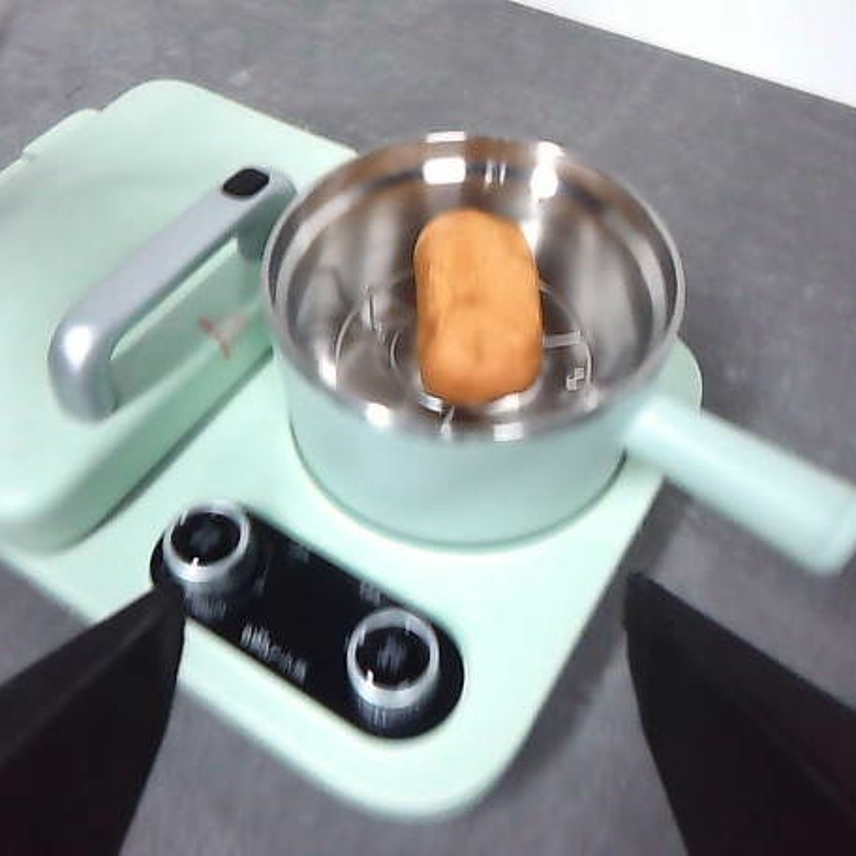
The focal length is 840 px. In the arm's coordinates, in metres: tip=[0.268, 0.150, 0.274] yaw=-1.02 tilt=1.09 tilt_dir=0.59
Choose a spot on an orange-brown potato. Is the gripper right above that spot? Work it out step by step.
Orange-brown potato: pixel (475, 306)
Where the gripper would land: below the picture
Offset right in the picture: about 0.020 m
Offset up in the picture: about 0.172 m
Picture right, in the arm's axes = (cos(yaw), sin(yaw)) = (cos(-1.02), sin(-1.02)) = (0.523, -0.852)
Picture up, in the arm's axes = (-sin(yaw), cos(yaw)) = (0.852, 0.523)
Move = offset right * picture right + offset up * picture up = 0.020 * (0.523, -0.852) + 0.172 * (0.852, 0.523) = (0.157, 0.073) m
Goal = tip + move = (0.268, 0.150) + (0.157, 0.073) = (0.425, 0.223) m
Distance to move = sqrt(0.157^2 + 0.073^2) = 0.173 m
Lined up (within 0.02 m)? 0.173 >= 0.02, so no
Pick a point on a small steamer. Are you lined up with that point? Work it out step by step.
Small steamer: pixel (427, 466)
Where the gripper would land: below the picture
Offset right in the picture: about 0.000 m
Offset up in the picture: about 0.117 m
Picture right, in the arm's axes = (cos(yaw), sin(yaw)) = (cos(-1.02), sin(-1.02)) = (0.523, -0.852)
Picture up, in the arm's axes = (-sin(yaw), cos(yaw)) = (0.852, 0.523)
Move = offset right * picture right + offset up * picture up = 0.000 * (0.523, -0.852) + 0.117 * (0.852, 0.523) = (0.100, 0.061) m
Goal = tip + move = (0.268, 0.150) + (0.100, 0.061) = (0.368, 0.211) m
Distance to move = sqrt(0.100^2 + 0.061^2) = 0.117 m
Lined up (within 0.02 m)? 0.117 >= 0.02, so no
